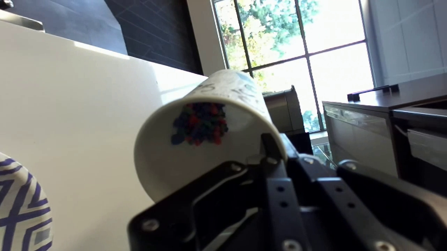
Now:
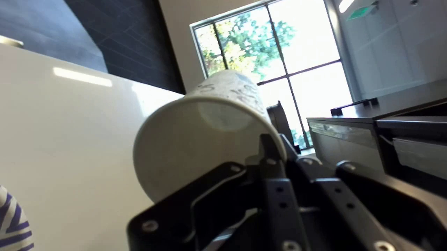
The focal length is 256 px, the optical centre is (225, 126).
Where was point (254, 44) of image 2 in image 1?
[275, 19]
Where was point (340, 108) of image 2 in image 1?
[357, 94]
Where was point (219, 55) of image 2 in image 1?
[238, 30]
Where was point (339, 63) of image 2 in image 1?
[363, 44]
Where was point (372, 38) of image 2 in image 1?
[402, 17]
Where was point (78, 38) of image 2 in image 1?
[96, 9]
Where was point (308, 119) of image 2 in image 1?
[323, 102]
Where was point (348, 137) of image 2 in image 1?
[363, 124]
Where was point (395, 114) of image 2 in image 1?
[414, 104]
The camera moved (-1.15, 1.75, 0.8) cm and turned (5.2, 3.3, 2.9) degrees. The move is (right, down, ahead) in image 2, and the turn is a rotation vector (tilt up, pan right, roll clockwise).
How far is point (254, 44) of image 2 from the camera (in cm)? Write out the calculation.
Match in image 1: (275, 19)
Lens distortion: small
Corrected for the turn = (275, 19) rotated by (-5.2, -3.3, -2.9) degrees = (254, 44)
Disparity in x = 254 − 254 = 0 px, too small to triangulate
Estimated depth ≈ 432.3 cm
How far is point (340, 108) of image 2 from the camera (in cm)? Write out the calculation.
Match in image 1: (357, 94)
Lens distortion: small
Corrected for the turn = (357, 94) rotated by (-5.2, -3.3, -2.9) degrees = (337, 112)
Disparity in y = 112 − 108 = 4 px, too small to triangulate
Estimated depth ≈ 149.4 cm
